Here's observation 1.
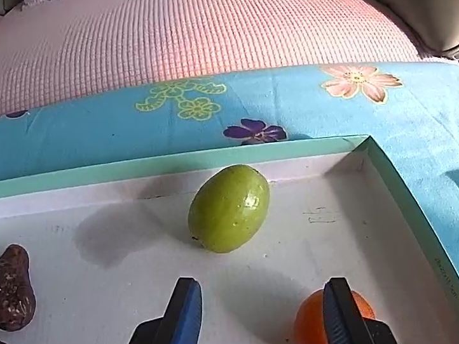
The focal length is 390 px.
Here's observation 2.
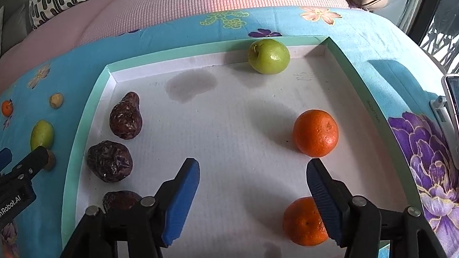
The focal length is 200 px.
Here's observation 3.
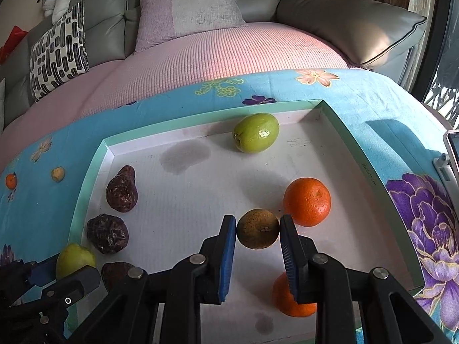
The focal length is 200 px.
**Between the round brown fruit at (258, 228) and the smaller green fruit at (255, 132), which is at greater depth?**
smaller green fruit

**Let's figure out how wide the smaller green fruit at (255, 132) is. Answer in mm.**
48

